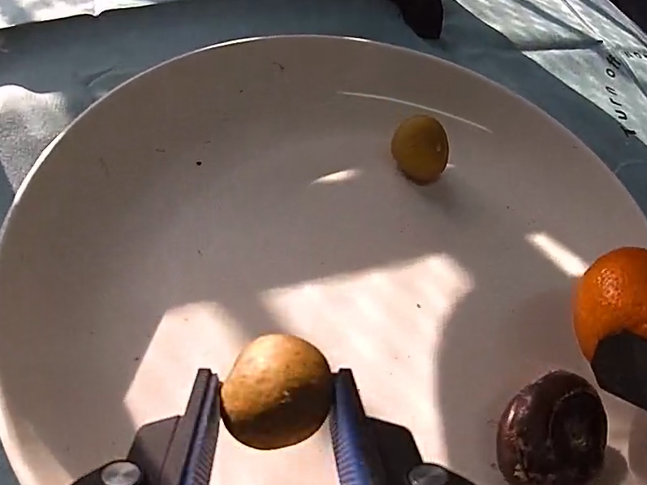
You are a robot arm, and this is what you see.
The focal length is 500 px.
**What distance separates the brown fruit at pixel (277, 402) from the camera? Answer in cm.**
11.0 cm

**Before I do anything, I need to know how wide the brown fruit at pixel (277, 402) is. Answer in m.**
0.026 m

